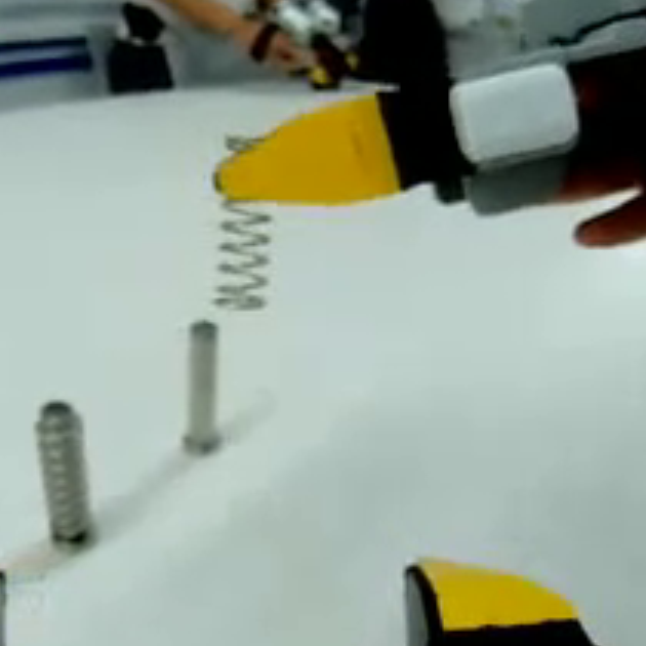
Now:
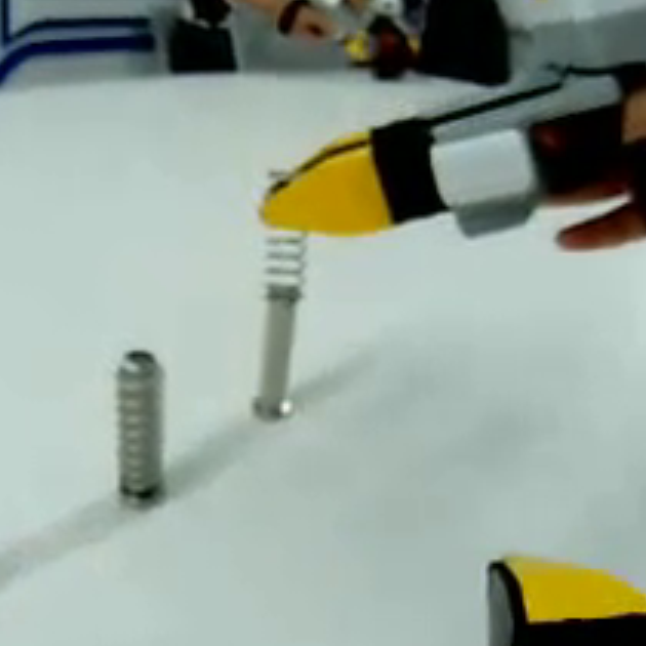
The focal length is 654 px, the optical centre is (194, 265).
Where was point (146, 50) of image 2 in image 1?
[84, 71]
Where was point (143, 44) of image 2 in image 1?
[80, 65]
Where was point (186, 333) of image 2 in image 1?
[117, 369]
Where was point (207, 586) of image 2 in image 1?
[141, 627]
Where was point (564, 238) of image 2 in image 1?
moved
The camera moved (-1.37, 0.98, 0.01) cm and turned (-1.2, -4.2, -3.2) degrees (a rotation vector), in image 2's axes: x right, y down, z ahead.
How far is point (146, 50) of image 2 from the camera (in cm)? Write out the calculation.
In image 1: (84, 71)
Lens distortion: too large to triangulate
Depth by eye ≈ 262.4 cm
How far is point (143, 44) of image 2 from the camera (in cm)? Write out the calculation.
In image 1: (80, 65)
Lens distortion: too large to triangulate
Depth by eye ≈ 260.6 cm
